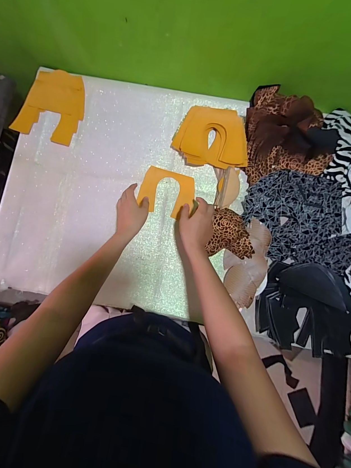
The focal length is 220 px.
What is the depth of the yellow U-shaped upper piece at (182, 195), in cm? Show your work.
Edges: (139, 187), (193, 202)
True size ≈ 14.5 cm
Size in the image = √((193 - 139)² + (202 - 187)²) = 56 px
Distance = focal length · true size / size in the image = 220 · 14.5 / 56 = 57.0 cm
